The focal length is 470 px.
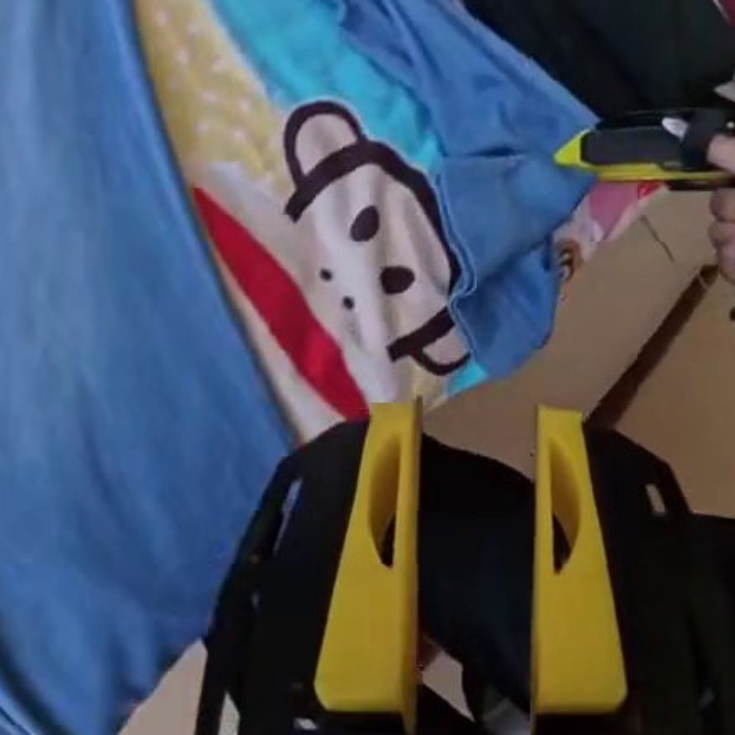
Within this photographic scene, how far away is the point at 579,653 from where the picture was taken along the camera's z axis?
5.7 centimetres

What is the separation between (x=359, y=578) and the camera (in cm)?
7.7

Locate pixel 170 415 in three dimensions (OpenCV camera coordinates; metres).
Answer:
(-0.099, 0.022, 0.230)

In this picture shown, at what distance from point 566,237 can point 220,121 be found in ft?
0.939

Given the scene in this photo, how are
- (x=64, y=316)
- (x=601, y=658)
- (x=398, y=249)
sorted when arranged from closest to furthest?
(x=601, y=658) → (x=64, y=316) → (x=398, y=249)

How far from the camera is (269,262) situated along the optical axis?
10.33 inches

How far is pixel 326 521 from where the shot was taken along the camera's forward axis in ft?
0.294

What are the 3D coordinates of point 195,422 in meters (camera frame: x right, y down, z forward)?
(-0.088, 0.026, 0.235)

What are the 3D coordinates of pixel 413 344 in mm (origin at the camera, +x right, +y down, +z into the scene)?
(29, -15, 301)

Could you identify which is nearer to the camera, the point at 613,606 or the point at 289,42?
the point at 613,606

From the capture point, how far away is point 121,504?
8.48 inches

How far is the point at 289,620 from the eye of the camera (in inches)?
2.84

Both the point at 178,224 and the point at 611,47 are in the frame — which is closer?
the point at 178,224

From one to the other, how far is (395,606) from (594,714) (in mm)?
36

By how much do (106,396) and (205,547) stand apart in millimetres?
90

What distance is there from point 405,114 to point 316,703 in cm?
34.1

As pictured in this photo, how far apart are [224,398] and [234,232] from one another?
0.089 m

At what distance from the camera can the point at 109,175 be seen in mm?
221

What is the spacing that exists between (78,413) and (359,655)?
0.202 m

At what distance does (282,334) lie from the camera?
262mm

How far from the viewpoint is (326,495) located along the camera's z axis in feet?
0.312

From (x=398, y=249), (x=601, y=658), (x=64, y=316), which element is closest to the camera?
(x=601, y=658)

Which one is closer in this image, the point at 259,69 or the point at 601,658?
the point at 601,658
